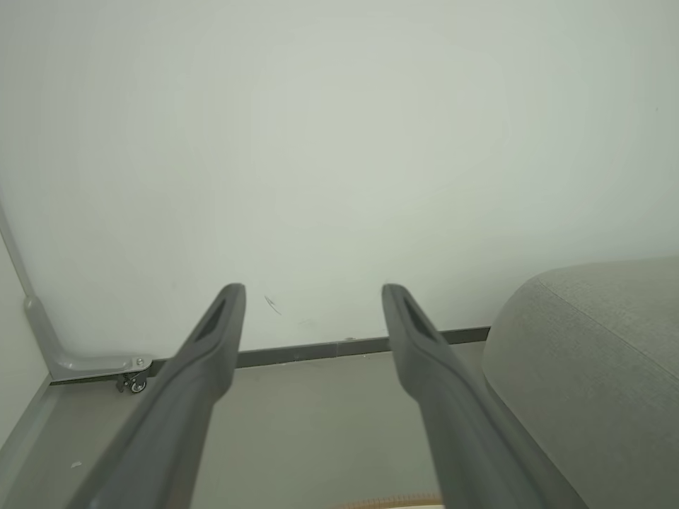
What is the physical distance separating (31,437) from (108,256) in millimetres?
395

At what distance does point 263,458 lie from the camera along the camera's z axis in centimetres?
63.7

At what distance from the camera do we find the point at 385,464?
642mm

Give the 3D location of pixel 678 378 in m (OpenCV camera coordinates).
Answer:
(0.396, 0.144, 0.393)

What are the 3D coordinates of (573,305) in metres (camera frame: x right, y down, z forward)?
(0.361, 0.080, 0.539)

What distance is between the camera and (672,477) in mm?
363

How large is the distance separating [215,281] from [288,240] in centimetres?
19.0

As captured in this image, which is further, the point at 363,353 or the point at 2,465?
the point at 363,353

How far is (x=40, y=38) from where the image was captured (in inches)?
21.26

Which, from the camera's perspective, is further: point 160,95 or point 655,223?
point 655,223

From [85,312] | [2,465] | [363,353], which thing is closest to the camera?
[2,465]

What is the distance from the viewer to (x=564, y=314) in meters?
0.54

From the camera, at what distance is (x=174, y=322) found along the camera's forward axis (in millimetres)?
776

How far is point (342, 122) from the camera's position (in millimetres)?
691

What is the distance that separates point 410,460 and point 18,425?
2.458 feet

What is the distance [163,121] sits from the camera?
62.6 centimetres

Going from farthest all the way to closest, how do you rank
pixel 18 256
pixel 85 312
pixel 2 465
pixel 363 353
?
pixel 363 353 > pixel 85 312 > pixel 18 256 > pixel 2 465

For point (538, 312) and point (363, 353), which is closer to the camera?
point (538, 312)

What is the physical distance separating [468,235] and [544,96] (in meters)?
0.33

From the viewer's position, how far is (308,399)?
0.78m

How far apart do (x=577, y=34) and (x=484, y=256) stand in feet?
1.62

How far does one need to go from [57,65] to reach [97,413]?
692 mm

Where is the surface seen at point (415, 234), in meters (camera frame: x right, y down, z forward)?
(0.177, -0.046, 0.821)
